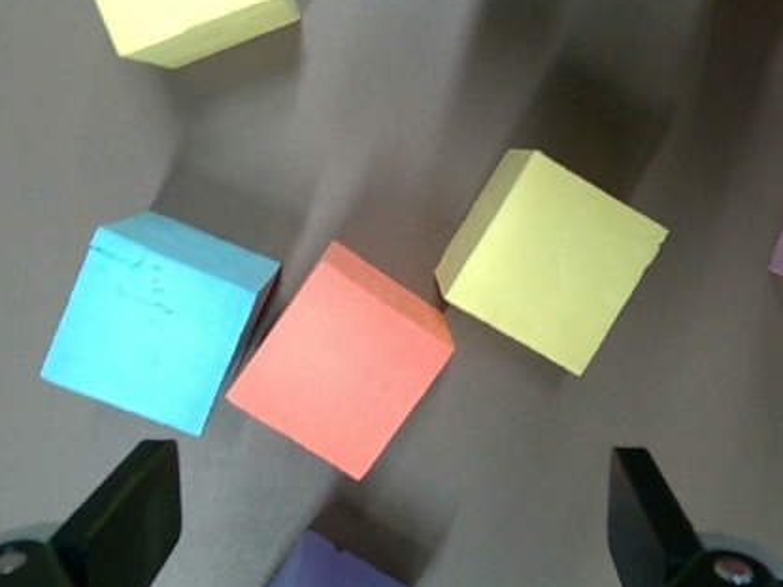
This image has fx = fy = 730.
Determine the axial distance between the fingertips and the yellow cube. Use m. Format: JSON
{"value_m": 0.11}
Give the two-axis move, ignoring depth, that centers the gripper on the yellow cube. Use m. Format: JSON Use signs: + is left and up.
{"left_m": -0.05, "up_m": 0.03}
